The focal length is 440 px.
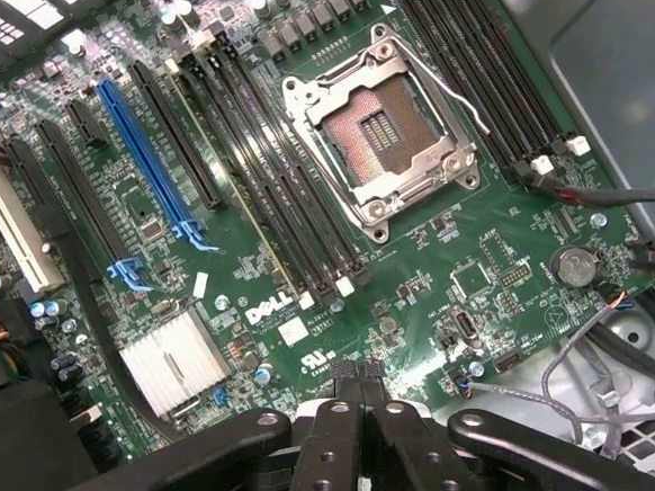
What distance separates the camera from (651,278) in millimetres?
231

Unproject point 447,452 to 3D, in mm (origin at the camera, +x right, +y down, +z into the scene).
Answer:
(24, 41, 87)

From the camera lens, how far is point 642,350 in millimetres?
248

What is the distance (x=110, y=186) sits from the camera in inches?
9.80

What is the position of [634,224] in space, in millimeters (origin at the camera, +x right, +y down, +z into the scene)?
(164, -11, 232)

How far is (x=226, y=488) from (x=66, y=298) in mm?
204

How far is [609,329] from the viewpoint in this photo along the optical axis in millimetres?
247

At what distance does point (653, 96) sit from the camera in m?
0.181

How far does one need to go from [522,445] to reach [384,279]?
0.151 m

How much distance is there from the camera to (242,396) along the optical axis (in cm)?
24.4

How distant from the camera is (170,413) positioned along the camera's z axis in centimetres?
24.5

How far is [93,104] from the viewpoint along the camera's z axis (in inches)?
9.82

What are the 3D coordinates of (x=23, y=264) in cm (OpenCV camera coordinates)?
(-16.3, 1.0, 23.7)

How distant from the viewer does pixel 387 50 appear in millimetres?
234

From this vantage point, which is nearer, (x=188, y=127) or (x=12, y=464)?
(x=12, y=464)

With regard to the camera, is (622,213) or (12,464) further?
(622,213)

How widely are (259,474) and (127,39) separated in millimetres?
246

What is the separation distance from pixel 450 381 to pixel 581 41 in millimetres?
178

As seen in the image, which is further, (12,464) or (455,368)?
(455,368)

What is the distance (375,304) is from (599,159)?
141mm

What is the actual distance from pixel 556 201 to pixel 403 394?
0.433 ft
